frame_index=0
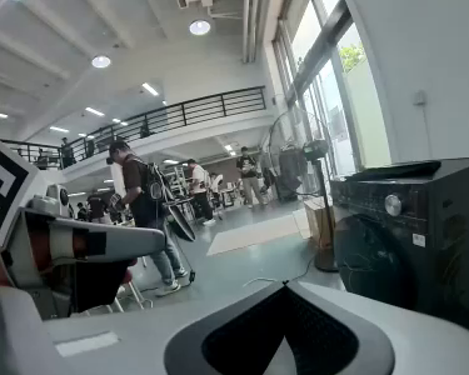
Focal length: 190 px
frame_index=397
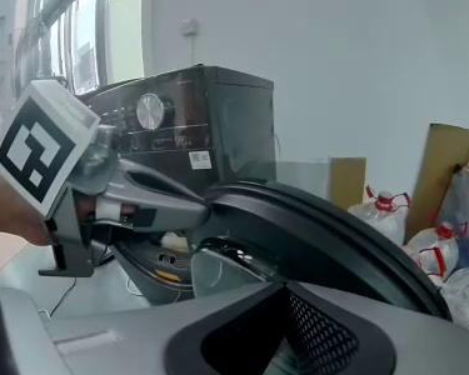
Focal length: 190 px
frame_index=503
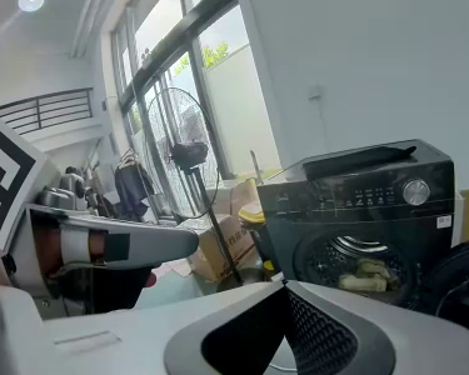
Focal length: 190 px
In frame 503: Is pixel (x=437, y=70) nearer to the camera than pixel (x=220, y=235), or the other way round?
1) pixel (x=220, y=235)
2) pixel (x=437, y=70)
2)

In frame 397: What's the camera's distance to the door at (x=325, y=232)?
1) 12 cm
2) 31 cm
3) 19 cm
1)

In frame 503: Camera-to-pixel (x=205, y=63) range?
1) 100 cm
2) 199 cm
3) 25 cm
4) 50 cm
2)

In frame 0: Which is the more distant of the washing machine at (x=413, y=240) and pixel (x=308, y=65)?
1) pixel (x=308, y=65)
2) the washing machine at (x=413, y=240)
1)

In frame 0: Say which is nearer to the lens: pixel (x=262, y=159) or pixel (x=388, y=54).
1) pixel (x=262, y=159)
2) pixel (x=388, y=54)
2)

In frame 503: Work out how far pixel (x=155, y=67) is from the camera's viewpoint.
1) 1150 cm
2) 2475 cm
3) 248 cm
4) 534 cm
3)

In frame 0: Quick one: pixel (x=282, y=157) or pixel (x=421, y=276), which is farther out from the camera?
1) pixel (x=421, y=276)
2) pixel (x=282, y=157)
2)

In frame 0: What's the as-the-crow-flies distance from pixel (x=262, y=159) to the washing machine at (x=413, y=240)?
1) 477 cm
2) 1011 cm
1)

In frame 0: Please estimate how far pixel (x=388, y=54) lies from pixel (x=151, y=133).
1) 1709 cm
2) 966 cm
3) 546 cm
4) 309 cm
3)

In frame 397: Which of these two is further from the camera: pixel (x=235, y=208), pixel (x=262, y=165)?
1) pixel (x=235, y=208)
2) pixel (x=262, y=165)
2)

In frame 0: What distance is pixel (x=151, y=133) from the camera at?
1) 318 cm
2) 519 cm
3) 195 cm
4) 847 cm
2)

